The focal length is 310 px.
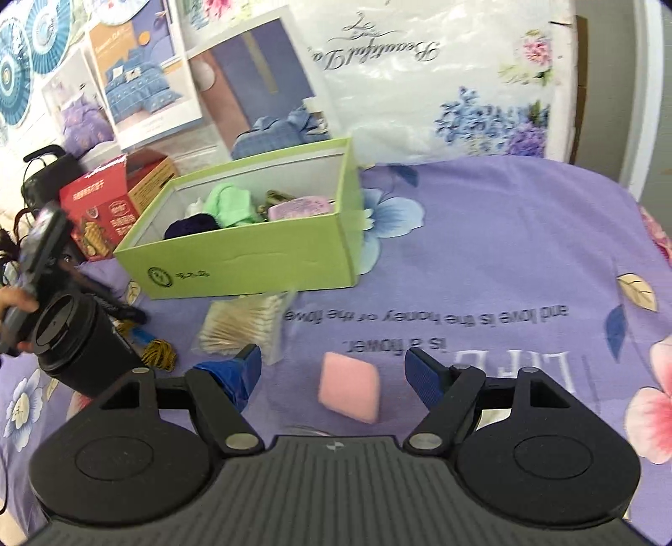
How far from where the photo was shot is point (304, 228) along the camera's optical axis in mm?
255

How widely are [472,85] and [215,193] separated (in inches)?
14.05

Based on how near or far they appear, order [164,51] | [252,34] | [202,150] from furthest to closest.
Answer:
[202,150]
[164,51]
[252,34]

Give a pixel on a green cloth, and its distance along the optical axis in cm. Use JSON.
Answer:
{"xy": [229, 205], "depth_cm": 37.7}

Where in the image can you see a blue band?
(142,335)

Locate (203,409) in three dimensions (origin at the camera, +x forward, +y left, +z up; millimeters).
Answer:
(66, 32, -33)

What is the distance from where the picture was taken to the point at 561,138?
32.6 centimetres

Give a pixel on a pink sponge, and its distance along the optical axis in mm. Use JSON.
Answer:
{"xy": [348, 393], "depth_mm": 214}

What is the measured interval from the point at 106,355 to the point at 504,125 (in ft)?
1.660

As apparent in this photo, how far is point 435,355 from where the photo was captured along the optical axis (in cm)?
23.3

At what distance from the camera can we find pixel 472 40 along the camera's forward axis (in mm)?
269

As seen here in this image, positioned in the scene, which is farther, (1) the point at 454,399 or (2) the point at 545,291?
(2) the point at 545,291

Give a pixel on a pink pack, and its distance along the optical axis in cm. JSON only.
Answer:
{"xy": [301, 207], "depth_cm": 36.0}

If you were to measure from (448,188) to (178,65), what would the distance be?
413mm

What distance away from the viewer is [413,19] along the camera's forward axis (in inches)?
10.56

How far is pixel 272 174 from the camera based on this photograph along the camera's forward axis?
0.385 metres

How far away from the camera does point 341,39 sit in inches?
11.95

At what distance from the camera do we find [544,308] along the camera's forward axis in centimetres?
23.1

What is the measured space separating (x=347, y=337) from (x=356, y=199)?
0.149 metres

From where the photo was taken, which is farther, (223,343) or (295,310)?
(295,310)

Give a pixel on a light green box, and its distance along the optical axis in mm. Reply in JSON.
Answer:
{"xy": [251, 268], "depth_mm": 299}

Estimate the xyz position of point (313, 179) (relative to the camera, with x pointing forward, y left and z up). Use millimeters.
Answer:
(383, 29, 119)

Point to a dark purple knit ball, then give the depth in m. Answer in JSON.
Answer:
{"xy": [190, 224], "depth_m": 0.310}
